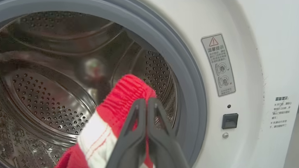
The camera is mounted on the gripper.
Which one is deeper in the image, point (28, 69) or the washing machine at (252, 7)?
Point (28, 69) lies farther out.
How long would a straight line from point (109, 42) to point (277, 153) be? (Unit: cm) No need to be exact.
My estimate is 44 centimeters.
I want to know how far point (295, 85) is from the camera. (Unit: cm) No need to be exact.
Its depth is about 25 centimeters.
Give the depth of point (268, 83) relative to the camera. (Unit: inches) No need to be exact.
About 9 inches from the camera.
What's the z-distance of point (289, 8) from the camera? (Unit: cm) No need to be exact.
Roughly 21 centimeters from the viewpoint.
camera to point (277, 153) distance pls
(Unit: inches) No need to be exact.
About 11 inches from the camera.
